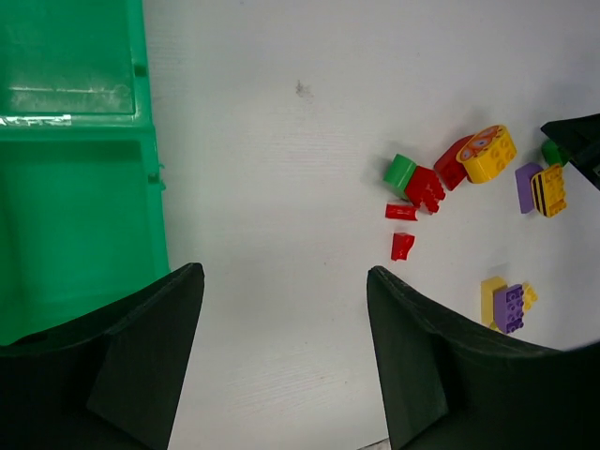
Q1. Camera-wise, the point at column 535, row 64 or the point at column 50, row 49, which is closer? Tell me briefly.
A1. It looks like the point at column 50, row 49 is nearer.

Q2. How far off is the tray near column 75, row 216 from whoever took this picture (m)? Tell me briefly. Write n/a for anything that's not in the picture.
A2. Depth: 0.292 m.

